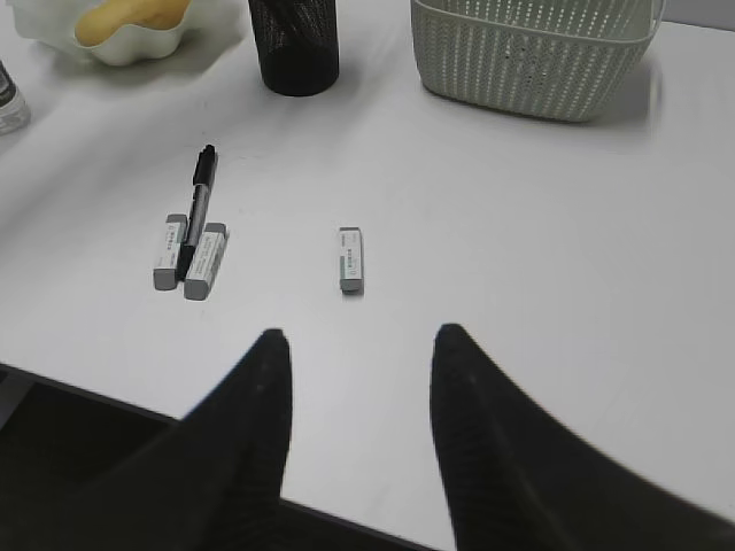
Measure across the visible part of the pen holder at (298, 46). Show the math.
Physical size ≈ 7.0 cm
Edges: (257, 49), (337, 45)
Apparent size = sqrt((337 - 257)^2 + (49 - 45)^2) = 80 px
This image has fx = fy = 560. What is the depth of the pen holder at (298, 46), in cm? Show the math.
Distance from the camera = focal length * physical size / apparent size = 560 * 7.0 / 80 = 49.0 cm
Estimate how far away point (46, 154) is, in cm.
46.6
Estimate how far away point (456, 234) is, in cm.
41.4
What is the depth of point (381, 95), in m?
0.511
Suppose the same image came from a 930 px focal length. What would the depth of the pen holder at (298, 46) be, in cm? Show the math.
Distance from the camera = focal length * physical size / apparent size = 930 * 7.0 / 80 = 81.4 cm
